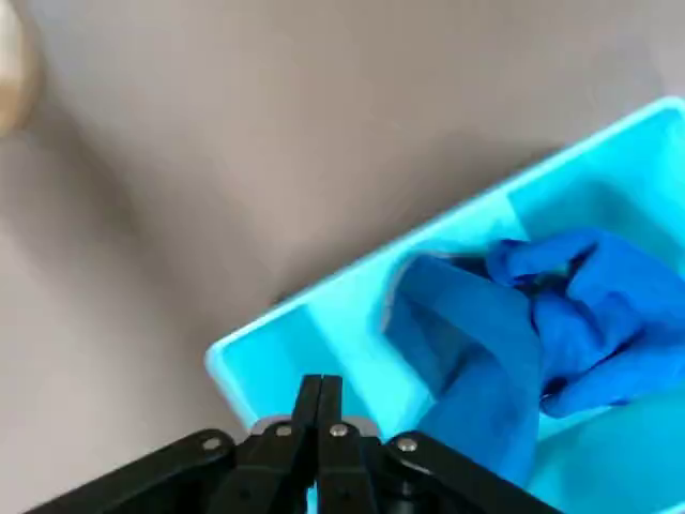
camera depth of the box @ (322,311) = 0.36 m
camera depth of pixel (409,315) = 0.35 m
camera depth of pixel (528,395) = 0.30 m
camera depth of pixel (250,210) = 0.36 m
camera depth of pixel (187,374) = 0.38 m
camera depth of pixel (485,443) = 0.32 m
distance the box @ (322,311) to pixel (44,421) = 0.29 m
